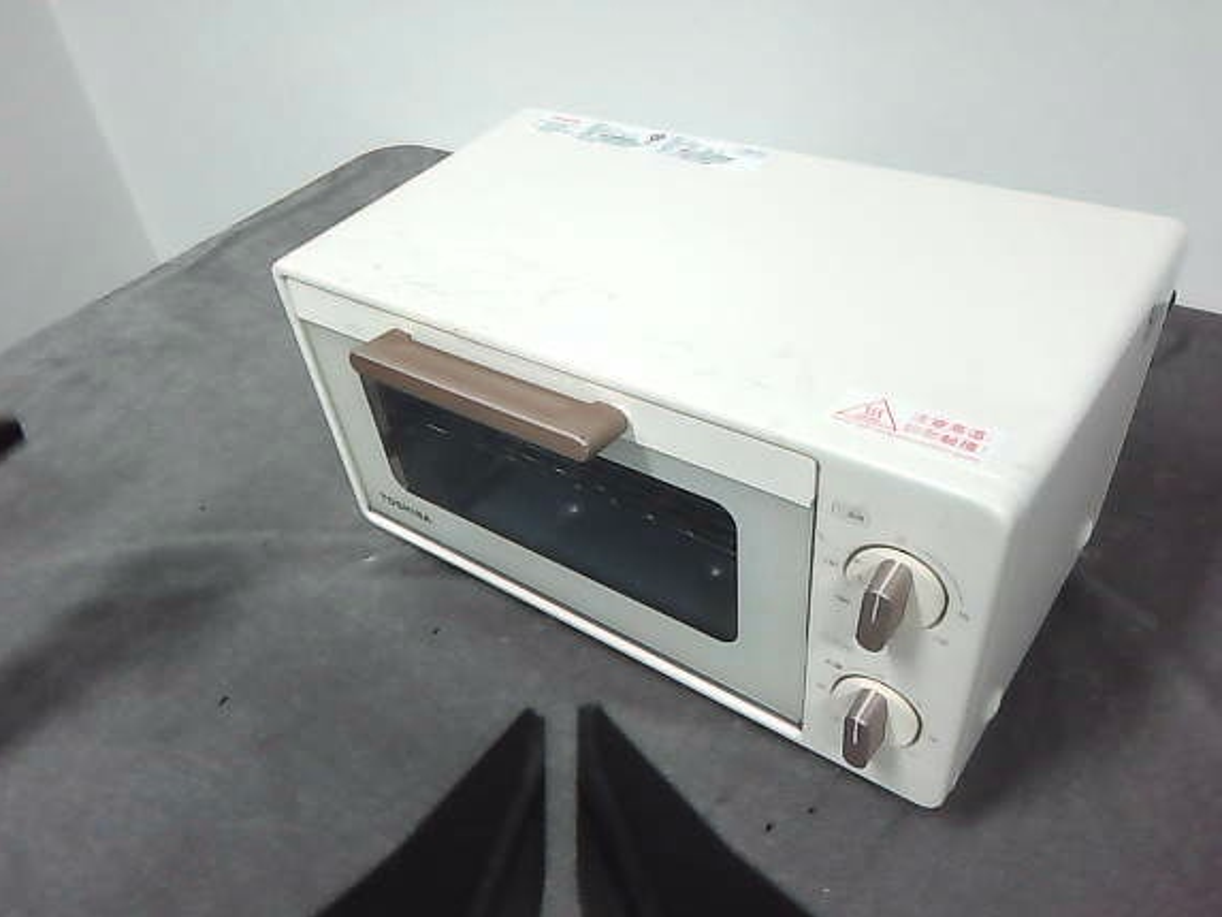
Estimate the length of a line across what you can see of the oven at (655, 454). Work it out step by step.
Actual span ≈ 26.6 cm
Endpoints: (569, 623), (807, 158)
Apparent span = √((807 − 569)² + (623 − 158)²) = 522 px
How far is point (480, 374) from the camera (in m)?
0.409
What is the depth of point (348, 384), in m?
0.521
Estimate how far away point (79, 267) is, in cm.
139.7
